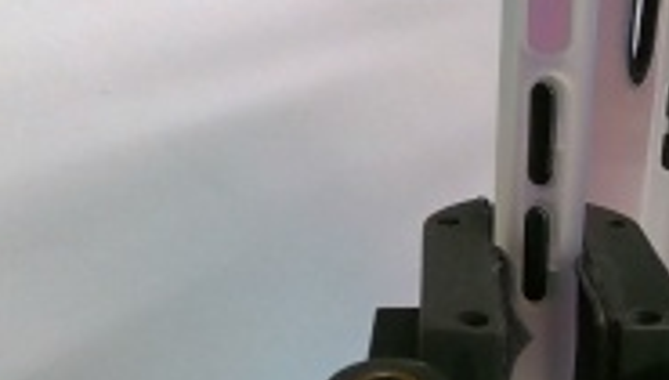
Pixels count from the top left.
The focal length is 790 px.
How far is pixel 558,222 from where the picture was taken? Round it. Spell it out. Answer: nine centimetres
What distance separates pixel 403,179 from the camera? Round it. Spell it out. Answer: twenty-seven centimetres
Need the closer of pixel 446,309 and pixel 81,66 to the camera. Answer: pixel 446,309
